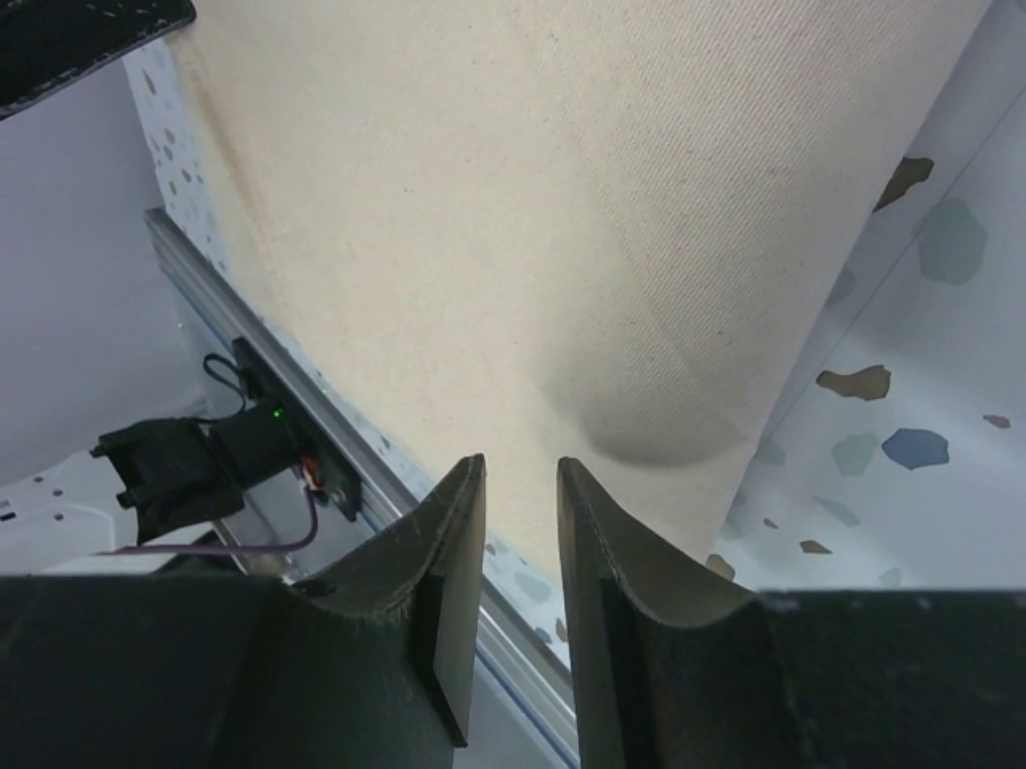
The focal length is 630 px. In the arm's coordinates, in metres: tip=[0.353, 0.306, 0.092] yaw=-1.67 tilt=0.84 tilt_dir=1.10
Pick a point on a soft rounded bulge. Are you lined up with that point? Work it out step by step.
Soft rounded bulge: at (658, 420)
Going straight down, the gripper lands at: (575, 435)
Offset right in the picture ≈ 0.022 m
Offset up in the picture ≈ 0.015 m
Picture right, in the arm's axes = (cos(yaw), sin(yaw)) = (cos(-1.67), sin(-1.67)) = (-0.099, -0.995)
Picture up, in the arm's axes = (-sin(yaw), cos(yaw)) = (0.995, -0.099)
Move = offset right · picture right + offset up · picture up = 0.022 · (-0.099, -0.995) + 0.015 · (0.995, -0.099) = (0.013, -0.023) m
Goal = tip + move = (0.353, 0.306) + (0.013, -0.023) = (0.366, 0.283) m
Distance to move = √(0.013² + (-0.023)²) = 0.026 m
Lined up (within 0.02 m)? 0.026 ≥ 0.02, so no
